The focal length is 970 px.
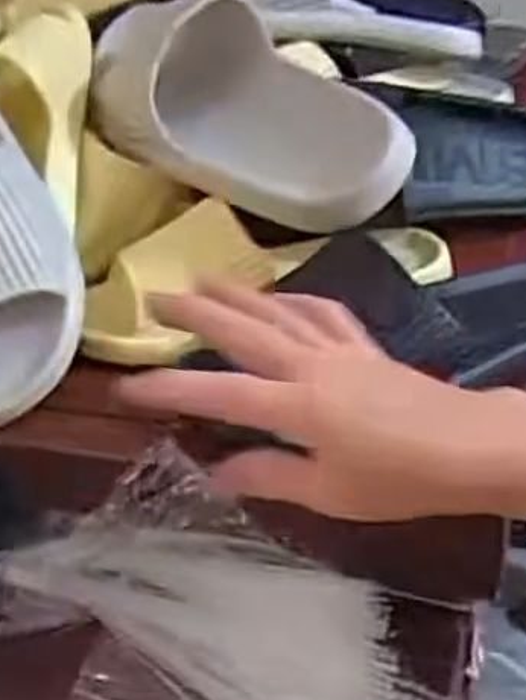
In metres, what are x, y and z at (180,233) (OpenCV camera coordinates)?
(-0.051, -0.072, 0.605)

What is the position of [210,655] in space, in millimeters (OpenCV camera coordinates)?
(-26, 152, 477)

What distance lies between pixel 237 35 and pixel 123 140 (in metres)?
0.10

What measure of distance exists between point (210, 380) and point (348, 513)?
8.2cm

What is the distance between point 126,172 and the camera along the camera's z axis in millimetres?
643

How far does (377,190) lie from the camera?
21.26 inches

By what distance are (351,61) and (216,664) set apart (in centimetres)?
49.3

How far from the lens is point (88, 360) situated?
1.915ft

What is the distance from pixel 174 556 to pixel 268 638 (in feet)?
0.26

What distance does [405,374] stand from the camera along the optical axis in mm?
421

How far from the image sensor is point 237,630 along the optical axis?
0.48 meters

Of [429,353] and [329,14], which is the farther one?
[329,14]

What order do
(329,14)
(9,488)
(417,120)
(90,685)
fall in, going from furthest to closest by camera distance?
1. (329,14)
2. (417,120)
3. (9,488)
4. (90,685)

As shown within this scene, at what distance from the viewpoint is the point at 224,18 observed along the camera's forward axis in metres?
0.59

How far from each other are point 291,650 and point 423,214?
1.088 feet

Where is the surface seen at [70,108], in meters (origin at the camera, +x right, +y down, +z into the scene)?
(-0.123, -0.155, 0.640)

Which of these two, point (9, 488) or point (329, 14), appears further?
point (329, 14)

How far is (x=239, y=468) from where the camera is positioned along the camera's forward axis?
0.41 meters

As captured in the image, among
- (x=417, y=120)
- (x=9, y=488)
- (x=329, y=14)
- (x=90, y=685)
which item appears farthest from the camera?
(x=329, y=14)

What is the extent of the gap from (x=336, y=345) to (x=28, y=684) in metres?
0.23

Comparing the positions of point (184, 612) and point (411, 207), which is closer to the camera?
point (184, 612)

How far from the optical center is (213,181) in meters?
0.59

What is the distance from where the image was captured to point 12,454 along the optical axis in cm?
52.6
